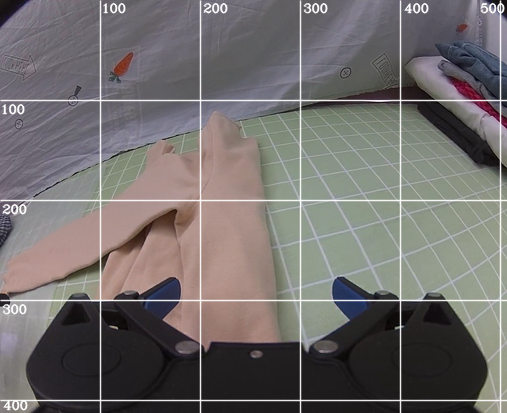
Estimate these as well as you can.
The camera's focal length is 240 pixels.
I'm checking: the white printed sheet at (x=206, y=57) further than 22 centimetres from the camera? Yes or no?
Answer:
yes
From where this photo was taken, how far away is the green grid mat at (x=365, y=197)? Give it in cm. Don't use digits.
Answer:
twenty-six centimetres
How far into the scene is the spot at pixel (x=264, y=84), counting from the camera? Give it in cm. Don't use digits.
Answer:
forty-two centimetres
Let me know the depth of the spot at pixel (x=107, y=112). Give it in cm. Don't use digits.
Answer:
thirty-nine centimetres
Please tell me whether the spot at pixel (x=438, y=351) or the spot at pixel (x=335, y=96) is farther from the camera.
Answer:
the spot at pixel (x=335, y=96)
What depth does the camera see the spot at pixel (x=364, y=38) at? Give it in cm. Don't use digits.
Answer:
thirty-three centimetres
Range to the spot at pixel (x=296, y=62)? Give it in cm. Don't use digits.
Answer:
thirty-nine centimetres
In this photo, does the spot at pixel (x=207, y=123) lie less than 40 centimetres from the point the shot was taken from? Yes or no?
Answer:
yes
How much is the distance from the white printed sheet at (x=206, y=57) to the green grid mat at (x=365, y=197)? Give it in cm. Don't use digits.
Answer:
thirty-seven centimetres
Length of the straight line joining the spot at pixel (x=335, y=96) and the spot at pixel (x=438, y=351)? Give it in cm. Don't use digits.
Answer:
fifty-one centimetres
